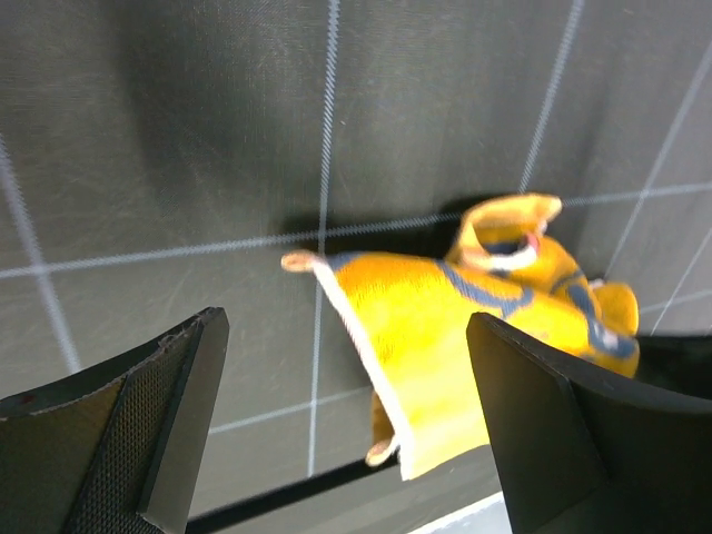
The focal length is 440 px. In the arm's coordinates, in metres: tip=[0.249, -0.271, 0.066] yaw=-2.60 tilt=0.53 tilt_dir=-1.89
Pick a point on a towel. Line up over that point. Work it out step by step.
Towel: pixel (406, 308)
Where the gripper would land: (314, 277)
Offset right in the picture: about 0.033 m
Offset up in the picture: about -0.014 m
Picture right, in the arm's axes = (cos(yaw), sin(yaw)) = (cos(-2.60), sin(-2.60)) = (-0.857, -0.516)
Picture up, in the arm's axes = (-sin(yaw), cos(yaw)) = (0.516, -0.857)
Move = offset right * picture right + offset up * picture up = 0.033 * (-0.857, -0.516) + (-0.014) * (0.516, -0.857) = (-0.036, -0.005) m
Target = tip + move = (0.249, -0.271) + (-0.036, -0.005) = (0.213, -0.276) m
Distance to move = sqrt((-0.036)^2 + (-0.005)^2) = 0.036 m
Already lined up (within 0.02 m)? 0.036 >= 0.02, so no
